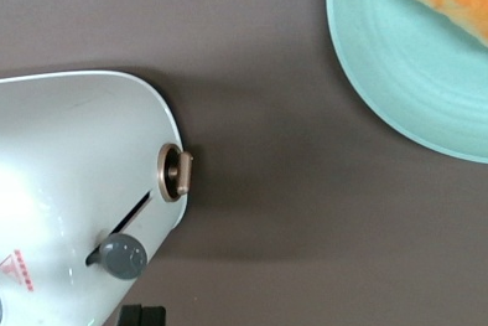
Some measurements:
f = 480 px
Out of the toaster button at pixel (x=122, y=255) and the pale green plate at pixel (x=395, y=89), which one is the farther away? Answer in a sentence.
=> When the toaster button at pixel (x=122, y=255) and the pale green plate at pixel (x=395, y=89) are compared by camera distance, the farther is the pale green plate.
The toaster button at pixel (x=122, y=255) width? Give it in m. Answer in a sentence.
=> The breadth of the toaster button at pixel (x=122, y=255) is about 0.023 m.
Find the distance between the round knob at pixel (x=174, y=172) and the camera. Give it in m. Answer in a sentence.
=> From the viewpoint of this photo, the round knob at pixel (x=174, y=172) is 0.318 m away.
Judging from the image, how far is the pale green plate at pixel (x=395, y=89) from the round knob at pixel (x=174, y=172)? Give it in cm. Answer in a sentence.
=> From the pale green plate at pixel (x=395, y=89) to the round knob at pixel (x=174, y=172) it is 14.5 cm.
